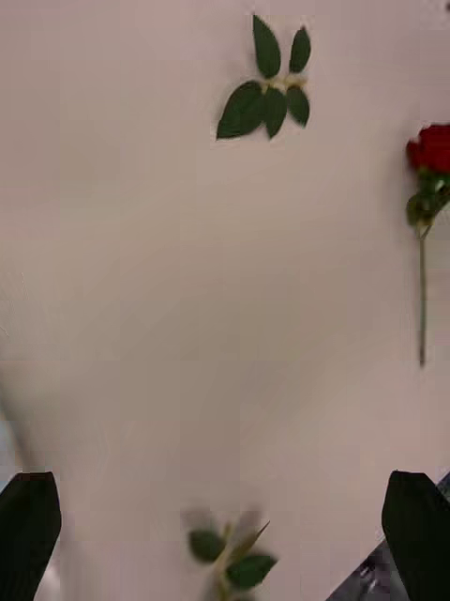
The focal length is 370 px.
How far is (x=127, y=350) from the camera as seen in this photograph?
0.336 m

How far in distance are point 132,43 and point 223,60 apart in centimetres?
9.6

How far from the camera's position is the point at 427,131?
457 mm

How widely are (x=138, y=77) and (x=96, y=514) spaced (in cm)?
40.6

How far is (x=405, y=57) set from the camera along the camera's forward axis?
0.499 m

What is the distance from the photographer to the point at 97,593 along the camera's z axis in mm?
313

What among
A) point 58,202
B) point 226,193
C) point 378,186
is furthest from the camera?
point 378,186

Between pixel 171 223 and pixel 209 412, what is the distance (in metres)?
0.190

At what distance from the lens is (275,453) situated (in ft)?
1.273

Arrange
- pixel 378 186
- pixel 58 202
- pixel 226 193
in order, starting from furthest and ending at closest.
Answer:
1. pixel 378 186
2. pixel 226 193
3. pixel 58 202

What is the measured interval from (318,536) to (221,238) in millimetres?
342

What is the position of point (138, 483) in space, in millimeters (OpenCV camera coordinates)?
(-77, 166, 332)

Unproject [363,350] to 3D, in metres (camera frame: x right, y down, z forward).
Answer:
(0.168, 0.060, 0.441)

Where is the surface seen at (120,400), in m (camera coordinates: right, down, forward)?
(-0.093, 0.090, 0.331)

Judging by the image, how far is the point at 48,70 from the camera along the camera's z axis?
324mm

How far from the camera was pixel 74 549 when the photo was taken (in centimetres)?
30.9

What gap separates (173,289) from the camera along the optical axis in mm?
356

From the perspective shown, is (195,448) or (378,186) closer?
(195,448)

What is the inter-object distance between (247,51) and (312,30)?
0.103 m

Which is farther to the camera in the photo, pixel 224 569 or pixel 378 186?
pixel 378 186

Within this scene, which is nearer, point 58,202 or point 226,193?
point 58,202

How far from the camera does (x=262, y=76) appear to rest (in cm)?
40.5

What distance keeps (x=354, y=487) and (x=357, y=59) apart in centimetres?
52.9
